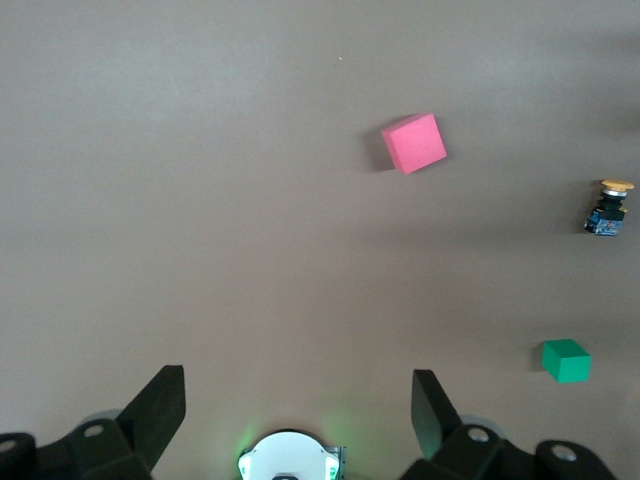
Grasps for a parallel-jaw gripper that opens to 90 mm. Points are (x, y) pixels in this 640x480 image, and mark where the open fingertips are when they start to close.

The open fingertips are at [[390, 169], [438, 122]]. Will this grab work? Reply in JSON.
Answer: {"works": true}

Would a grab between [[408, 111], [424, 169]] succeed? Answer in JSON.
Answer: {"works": true}

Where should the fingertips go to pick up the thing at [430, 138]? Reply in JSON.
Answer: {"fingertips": [[384, 155], [440, 130]]}

